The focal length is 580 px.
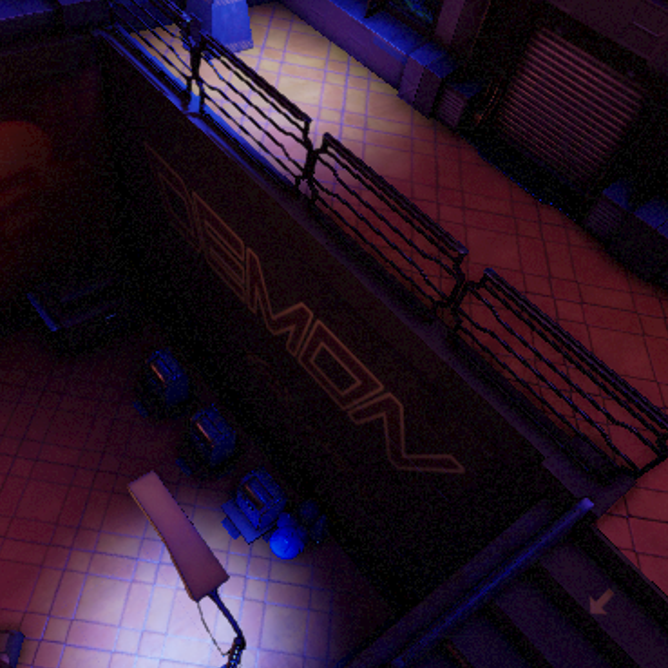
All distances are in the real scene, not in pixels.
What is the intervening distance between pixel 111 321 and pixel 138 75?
521 cm

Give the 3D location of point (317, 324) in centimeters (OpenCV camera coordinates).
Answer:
(-31, -8, 967)

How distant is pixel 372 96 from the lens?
40.0 ft

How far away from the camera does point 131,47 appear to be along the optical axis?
11.1 metres

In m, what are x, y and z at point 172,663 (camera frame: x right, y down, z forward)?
(-2.96, 6.06, 9.63)

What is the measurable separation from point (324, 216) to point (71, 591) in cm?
826

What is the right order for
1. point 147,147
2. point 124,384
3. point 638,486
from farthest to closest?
point 124,384 → point 147,147 → point 638,486

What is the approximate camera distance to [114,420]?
12.6 metres

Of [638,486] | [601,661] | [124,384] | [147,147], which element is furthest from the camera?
[124,384]

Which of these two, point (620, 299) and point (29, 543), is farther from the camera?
point (29, 543)

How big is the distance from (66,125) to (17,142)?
1.03 m

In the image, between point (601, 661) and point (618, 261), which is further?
point (618, 261)

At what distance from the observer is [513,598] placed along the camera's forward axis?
6.85 meters

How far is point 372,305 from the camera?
8.36 meters

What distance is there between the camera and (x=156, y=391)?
12.8 metres

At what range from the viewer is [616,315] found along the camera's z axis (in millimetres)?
9396

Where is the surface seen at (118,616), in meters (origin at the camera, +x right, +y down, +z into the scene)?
(-4.08, 5.34, 9.95)

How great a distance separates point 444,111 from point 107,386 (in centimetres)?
916

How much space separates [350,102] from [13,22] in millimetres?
6077

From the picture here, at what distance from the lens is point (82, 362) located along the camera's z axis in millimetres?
13459

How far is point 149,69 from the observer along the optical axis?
35.4ft

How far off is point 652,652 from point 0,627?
33.6ft

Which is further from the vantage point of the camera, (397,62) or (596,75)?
(397,62)
